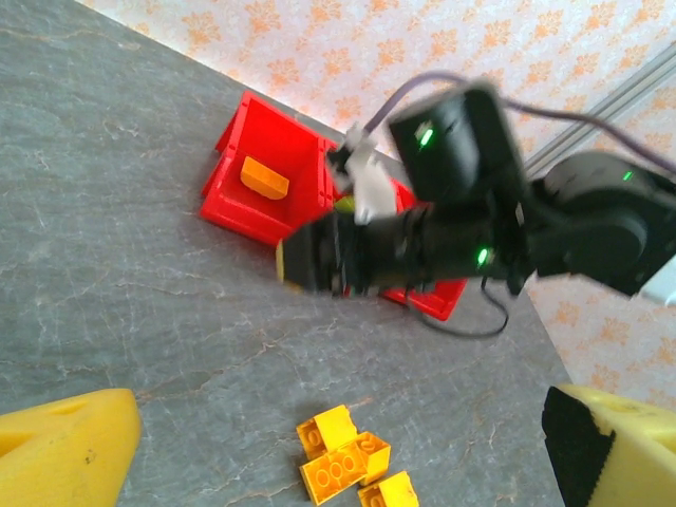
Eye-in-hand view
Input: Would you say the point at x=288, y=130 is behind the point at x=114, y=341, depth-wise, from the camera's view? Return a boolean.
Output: true
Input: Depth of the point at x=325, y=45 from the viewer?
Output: It's roughly 681 mm from the lens.
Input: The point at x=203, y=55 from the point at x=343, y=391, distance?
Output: I get 545 mm.
